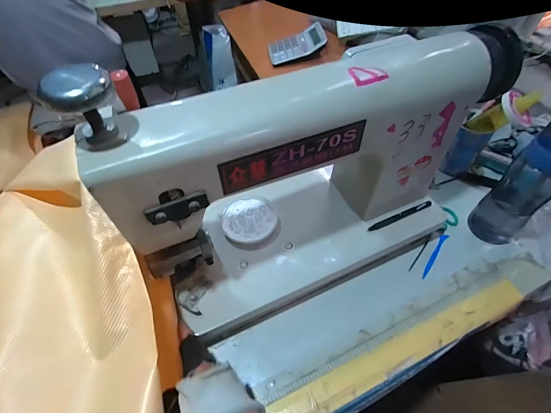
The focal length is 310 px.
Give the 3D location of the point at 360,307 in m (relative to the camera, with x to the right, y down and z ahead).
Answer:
(0.130, 0.155, 0.471)

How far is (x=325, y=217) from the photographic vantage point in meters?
0.508

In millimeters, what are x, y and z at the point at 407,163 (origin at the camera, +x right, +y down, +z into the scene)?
(184, -60, 427)

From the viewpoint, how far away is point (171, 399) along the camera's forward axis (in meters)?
0.300

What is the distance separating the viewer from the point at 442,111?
371 mm

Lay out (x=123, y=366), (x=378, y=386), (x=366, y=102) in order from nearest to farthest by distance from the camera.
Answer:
(x=123, y=366) → (x=366, y=102) → (x=378, y=386)

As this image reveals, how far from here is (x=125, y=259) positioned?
314mm

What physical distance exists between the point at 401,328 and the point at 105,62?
1.288 meters

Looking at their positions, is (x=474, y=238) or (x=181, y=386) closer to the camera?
(x=181, y=386)

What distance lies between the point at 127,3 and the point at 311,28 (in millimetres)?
961

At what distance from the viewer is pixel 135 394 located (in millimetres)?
258

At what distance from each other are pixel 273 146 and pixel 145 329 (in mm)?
212

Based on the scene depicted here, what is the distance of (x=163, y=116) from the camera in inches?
11.51

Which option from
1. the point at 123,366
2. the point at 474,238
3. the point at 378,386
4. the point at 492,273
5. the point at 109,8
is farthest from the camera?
the point at 109,8

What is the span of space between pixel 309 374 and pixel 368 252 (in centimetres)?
18.8

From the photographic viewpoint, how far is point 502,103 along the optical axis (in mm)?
507

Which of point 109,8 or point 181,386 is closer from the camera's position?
point 181,386

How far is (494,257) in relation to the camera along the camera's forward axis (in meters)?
0.514

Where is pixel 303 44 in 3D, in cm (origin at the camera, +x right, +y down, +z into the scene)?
(8.0, -46.8, 88.7)

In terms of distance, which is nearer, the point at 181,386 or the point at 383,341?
the point at 181,386

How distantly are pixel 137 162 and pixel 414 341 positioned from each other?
422mm

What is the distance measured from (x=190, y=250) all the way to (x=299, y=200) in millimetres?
213

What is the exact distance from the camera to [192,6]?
1.653 m
